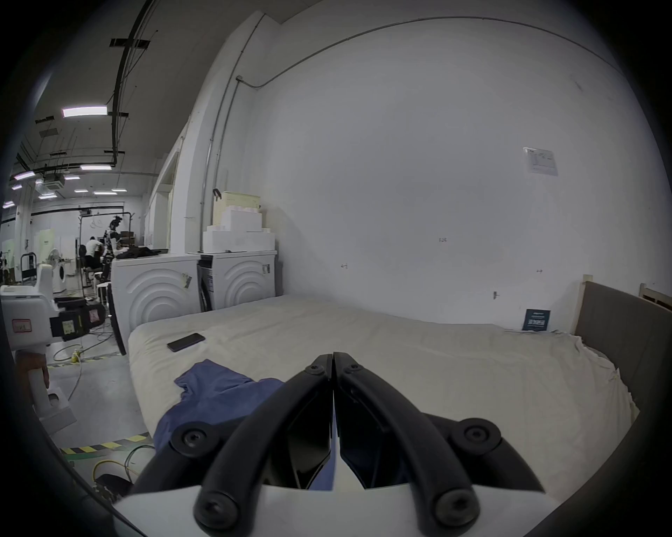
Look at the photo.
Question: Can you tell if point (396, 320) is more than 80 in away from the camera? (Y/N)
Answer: N

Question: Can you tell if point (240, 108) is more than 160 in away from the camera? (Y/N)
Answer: N

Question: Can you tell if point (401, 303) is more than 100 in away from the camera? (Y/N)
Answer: N

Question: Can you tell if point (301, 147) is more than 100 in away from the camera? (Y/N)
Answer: N

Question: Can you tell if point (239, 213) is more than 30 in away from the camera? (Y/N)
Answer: Y

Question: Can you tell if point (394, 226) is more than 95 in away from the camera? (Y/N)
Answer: N

